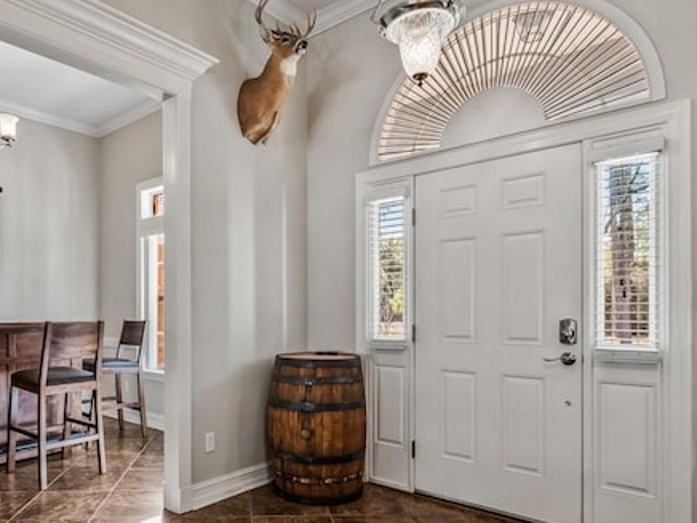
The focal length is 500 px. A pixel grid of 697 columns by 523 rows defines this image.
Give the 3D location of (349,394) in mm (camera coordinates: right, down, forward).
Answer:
(-4, 765, 2808)

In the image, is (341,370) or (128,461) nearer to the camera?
(341,370)

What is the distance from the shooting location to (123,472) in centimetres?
313

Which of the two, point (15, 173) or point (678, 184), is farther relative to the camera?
point (15, 173)

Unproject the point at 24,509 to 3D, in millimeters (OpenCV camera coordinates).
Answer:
(-1788, 1366, 2472)

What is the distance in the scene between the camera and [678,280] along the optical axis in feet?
7.51

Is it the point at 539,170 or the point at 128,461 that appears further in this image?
the point at 128,461

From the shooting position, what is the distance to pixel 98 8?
2.34 metres

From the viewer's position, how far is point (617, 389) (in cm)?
240

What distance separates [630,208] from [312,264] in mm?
1868

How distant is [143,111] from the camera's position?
482cm

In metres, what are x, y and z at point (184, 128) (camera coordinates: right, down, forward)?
(-0.91, -0.72, 2.74)

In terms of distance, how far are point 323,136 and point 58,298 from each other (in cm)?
330

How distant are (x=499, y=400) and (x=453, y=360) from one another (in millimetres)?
326

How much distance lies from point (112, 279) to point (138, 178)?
1.10 meters

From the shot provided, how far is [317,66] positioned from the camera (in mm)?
3586

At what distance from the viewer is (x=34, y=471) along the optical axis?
311 cm

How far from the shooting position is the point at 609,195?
2.51 m

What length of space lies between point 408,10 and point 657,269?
1.56 metres

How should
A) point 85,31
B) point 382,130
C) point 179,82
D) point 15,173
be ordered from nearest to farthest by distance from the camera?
point 85,31
point 179,82
point 382,130
point 15,173

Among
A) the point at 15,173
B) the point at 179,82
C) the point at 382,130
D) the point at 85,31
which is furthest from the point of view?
the point at 15,173

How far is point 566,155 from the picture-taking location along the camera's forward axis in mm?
2630

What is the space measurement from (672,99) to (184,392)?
2707mm
